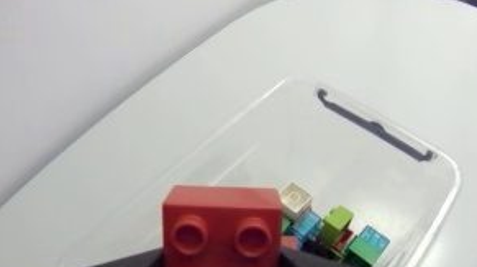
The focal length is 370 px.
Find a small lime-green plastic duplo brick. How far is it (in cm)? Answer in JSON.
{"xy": [338, 220], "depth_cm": 36.9}
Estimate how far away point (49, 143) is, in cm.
55.0
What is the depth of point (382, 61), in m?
0.62
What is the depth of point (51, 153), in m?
0.56
